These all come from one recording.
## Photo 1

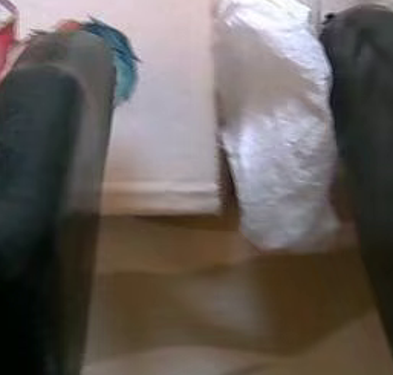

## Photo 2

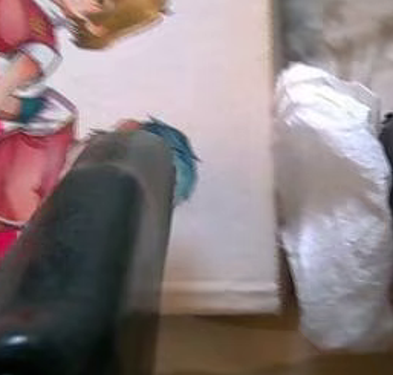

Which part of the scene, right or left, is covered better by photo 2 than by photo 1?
left

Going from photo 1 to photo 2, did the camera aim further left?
yes

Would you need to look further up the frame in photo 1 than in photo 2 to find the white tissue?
yes

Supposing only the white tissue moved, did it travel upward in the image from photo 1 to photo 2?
no

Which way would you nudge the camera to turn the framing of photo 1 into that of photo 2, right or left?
left

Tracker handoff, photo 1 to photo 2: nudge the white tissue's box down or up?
down

